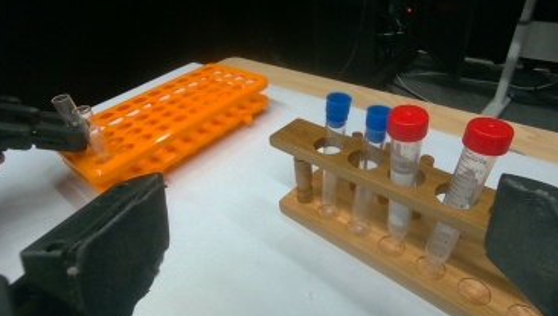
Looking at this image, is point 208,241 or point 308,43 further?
point 308,43

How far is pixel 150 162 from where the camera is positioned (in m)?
0.361

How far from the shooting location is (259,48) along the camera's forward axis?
5.403 ft

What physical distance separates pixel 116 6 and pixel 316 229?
3.776 feet

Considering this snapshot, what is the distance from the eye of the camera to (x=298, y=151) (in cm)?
24.1

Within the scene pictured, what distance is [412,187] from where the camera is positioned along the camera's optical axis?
19.3 cm

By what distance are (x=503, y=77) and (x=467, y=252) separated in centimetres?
155.6

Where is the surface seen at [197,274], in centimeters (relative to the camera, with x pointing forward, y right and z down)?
(26.5, -6.5, 9.3)

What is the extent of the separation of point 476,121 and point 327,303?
6.07 inches

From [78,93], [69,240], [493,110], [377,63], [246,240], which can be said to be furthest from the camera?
[377,63]

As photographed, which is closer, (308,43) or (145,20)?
(145,20)

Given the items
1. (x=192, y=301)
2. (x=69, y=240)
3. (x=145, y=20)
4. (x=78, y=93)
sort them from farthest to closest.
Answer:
(x=145, y=20) → (x=78, y=93) → (x=192, y=301) → (x=69, y=240)

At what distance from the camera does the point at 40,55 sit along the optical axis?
970 millimetres

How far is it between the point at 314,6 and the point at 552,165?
134.6 centimetres

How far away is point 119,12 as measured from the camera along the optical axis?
1132 mm

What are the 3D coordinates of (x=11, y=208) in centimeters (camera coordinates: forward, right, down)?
(36.2, -28.6, 5.4)

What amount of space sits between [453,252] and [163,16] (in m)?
1.326

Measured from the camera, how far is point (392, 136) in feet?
0.575

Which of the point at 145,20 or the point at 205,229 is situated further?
the point at 145,20

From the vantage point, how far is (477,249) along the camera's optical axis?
0.232 meters

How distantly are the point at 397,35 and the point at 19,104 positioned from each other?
5.938ft

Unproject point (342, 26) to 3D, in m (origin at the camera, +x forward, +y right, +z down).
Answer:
(1.526, 0.292, -0.602)

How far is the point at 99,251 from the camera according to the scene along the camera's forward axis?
0.206 ft
